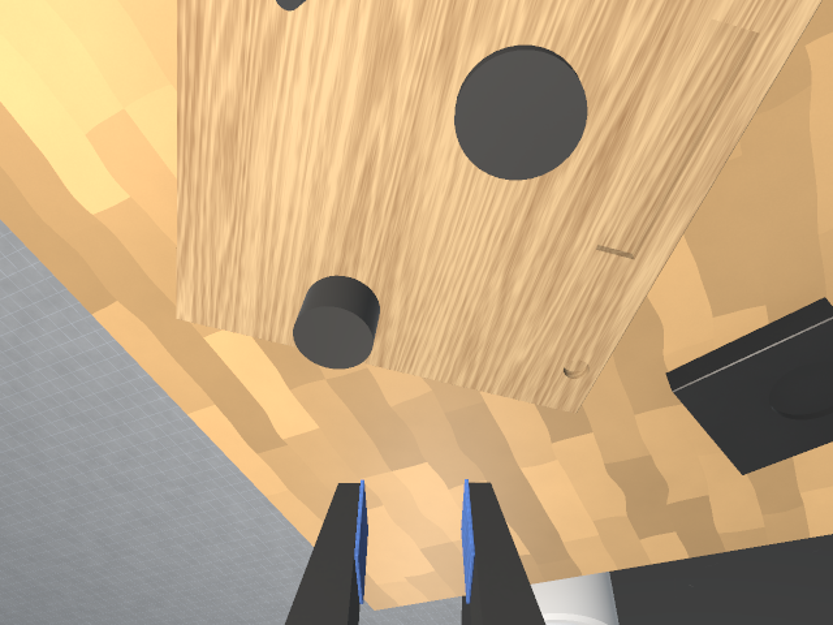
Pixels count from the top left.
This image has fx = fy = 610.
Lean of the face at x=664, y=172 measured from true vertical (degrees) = 90°
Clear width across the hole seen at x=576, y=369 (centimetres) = 1.2 cm
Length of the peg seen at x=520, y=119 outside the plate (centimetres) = 0.6 cm
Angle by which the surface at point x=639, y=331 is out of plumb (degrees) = 90°
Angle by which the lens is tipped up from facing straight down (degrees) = 37°
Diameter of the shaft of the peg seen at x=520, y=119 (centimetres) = 4.5 cm
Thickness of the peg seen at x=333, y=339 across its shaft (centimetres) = 3.4 cm
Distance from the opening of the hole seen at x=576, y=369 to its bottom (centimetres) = 0.5 cm
